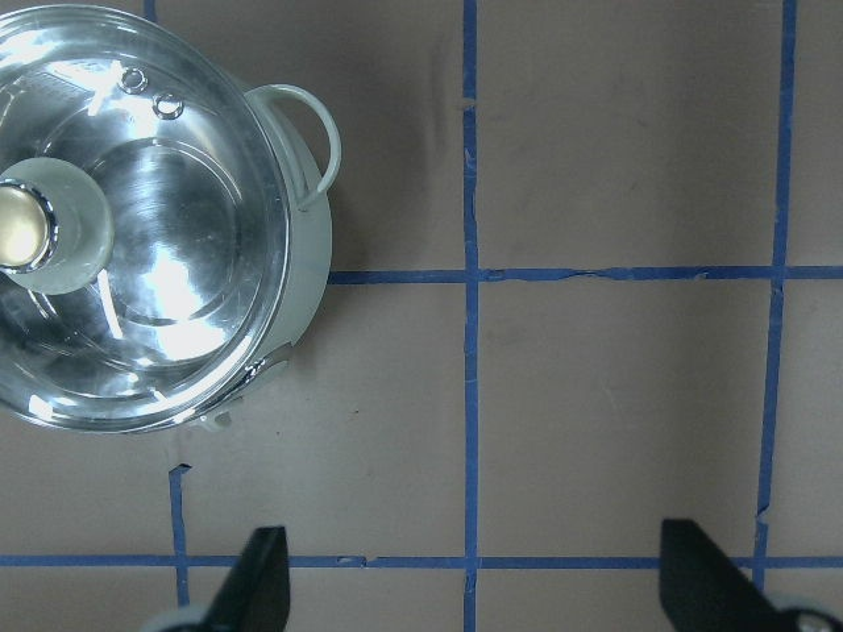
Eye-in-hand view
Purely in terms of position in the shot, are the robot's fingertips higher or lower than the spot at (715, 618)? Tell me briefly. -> The robot's fingertips are higher in the shot.
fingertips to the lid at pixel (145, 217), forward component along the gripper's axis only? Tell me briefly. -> Approx. 11.0 inches.
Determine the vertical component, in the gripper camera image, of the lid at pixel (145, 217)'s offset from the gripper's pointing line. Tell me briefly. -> Just 3.8 inches up.
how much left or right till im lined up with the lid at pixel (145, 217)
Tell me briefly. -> That's 8.2 inches left.
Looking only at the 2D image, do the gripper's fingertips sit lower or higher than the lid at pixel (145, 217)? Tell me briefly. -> The gripper's fingertips are lower in the 2D image.
